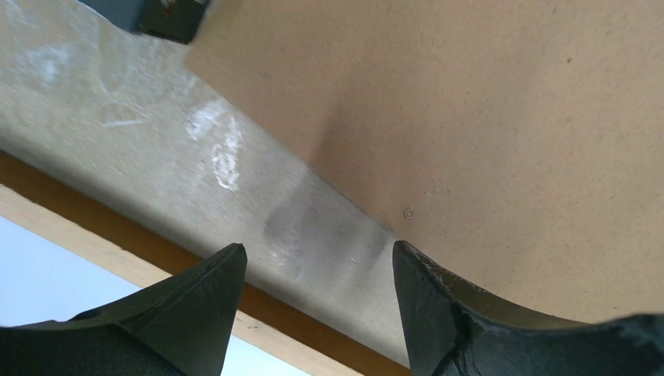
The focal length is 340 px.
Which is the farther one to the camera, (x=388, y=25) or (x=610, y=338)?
(x=388, y=25)

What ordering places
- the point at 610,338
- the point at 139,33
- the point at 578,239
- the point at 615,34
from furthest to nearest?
1. the point at 578,239
2. the point at 615,34
3. the point at 139,33
4. the point at 610,338

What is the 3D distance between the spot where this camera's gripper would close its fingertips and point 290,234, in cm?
2.2

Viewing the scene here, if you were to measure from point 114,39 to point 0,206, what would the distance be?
88mm

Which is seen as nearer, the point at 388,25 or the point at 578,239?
the point at 388,25

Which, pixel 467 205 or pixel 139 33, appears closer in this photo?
pixel 139 33

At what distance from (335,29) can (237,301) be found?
116mm

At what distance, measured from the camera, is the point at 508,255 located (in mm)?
160

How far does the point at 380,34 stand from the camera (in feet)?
0.442

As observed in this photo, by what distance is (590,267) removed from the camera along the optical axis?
15.9 cm

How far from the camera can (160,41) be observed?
0.465 feet

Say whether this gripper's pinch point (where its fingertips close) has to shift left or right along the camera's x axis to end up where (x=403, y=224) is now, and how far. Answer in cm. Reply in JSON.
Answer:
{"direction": "right", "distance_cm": 3.9}

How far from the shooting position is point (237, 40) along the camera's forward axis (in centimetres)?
13.8

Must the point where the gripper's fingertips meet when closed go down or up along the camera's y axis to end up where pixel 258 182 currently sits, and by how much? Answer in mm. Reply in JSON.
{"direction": "up", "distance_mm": 29}

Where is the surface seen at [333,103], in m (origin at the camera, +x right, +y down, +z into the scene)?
(-0.001, -0.037, 0.144)

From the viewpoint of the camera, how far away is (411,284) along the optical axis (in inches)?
4.53

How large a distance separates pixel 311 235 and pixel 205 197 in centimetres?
5.4

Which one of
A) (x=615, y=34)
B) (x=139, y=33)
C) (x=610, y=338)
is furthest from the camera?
(x=615, y=34)

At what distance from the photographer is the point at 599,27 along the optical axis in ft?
0.426

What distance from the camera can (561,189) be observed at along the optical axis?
14.9 centimetres

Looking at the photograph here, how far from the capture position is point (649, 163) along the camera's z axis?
14.4 cm

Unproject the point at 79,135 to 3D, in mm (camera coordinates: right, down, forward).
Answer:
(-120, -26, 155)

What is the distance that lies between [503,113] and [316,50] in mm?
82

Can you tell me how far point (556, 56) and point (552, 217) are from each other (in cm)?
7.0

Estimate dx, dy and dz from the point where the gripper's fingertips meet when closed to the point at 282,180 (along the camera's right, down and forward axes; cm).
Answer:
(-1.8, -3.0, 0.8)

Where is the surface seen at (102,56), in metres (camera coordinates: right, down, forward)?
(-0.102, -0.058, 0.145)

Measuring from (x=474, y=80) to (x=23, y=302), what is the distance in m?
0.257
